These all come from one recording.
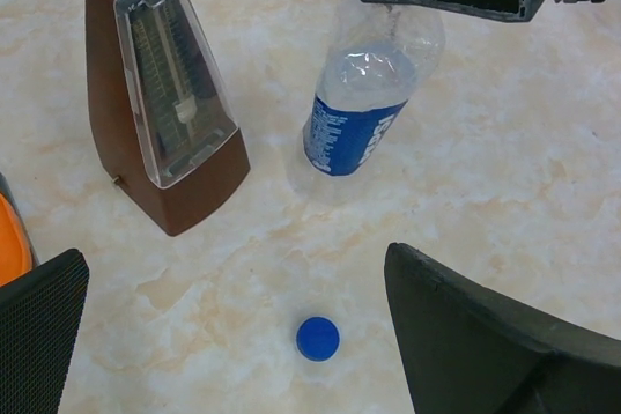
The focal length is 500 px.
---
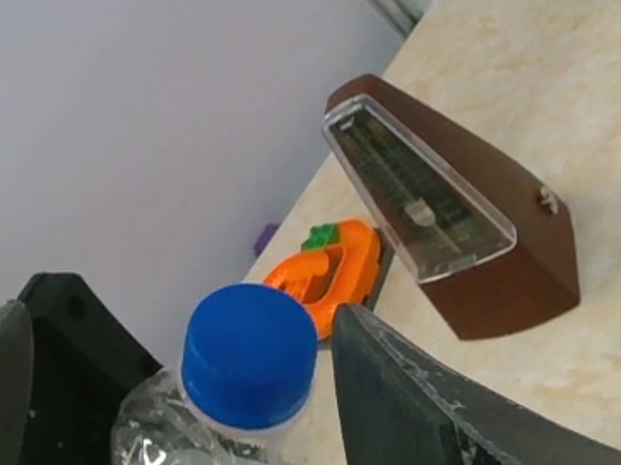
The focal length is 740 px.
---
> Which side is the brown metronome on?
right
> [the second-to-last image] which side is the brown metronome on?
left
